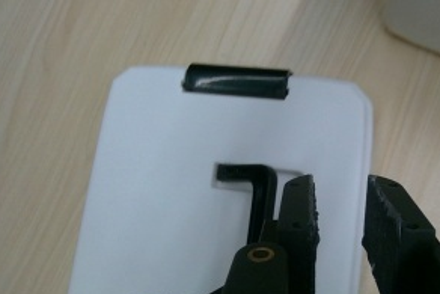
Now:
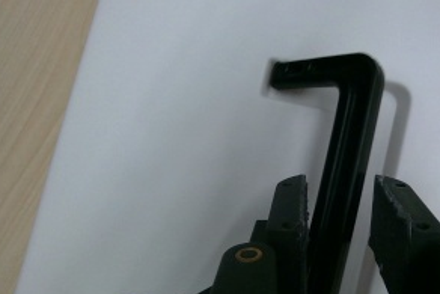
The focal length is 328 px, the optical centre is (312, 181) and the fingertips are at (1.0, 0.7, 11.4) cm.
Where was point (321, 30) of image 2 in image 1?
[244, 140]
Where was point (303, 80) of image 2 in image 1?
[235, 177]
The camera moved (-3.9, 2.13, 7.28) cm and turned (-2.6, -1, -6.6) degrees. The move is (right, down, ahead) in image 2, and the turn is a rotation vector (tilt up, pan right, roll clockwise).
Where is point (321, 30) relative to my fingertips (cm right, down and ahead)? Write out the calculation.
Match in image 1: (244, 140)
Lens distortion: small
With the camera's turn undone = (244, 140) rotated by (2.6, 1, 6.6) degrees = (256, 118)
Shift in y = 118 - 30 = 88 px
Pixels from centre = 118 - 181 = -63 px
Depth = (focal length · move down - pixels from centre · move ahead) / shift = (328 · 2.13 - (-63) · 7.28) / 88 = (698.64 - (-458.64)) / 88 = 1157.28 / 88 = 13.2 cm
Right of the camera = (x - centre x) · depth / focal length = (321 - 312) · 13.2 / 328 = 0.4 cm
Down from the camera = (y - centre y) · depth / focal length = (30 - 181) · 13.2 / 328 = -6.1 cm
Offset = (right, down, depth) - fingertips = (0.4, -6.1, 13.2) - (1.0, 0.7, 11.4) = (-0.6, -6.8, 1.8) cm
Would the fingertips close on that exact spot? no
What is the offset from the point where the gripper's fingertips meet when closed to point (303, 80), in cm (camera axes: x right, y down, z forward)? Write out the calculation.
Match in image 1: (235, 177)
Lens distortion: small
With the camera's turn undone = (235, 177) rotated by (2.6, 1, 6.6) degrees = (243, 154)
Shift in y = 154 - 80 = 74 px
Pixels from centre = 154 - 181 = -27 px
Depth = (focal length · move down - pixels from centre · move ahead) / shift = (328 · 2.13 - (-27) · 7.28) / 74 = (698.64 - (-196.56)) / 74 = 895.2 / 74 = 12.1 cm
Right of the camera = (x - centre x) · depth / focal length = (303 - 312) · 12.1 / 328 = -0.3 cm
Down from the camera = (y - centre y) · depth / focal length = (80 - 181) · 12.1 / 328 = -3.7 cm
Offset = (right, down, depth) - fingertips = (-0.3, -3.7, 12.1) - (1.0, 0.7, 11.4) = (-1.3, -4.4, 0.7) cm
Would the fingertips close on that exact spot? no
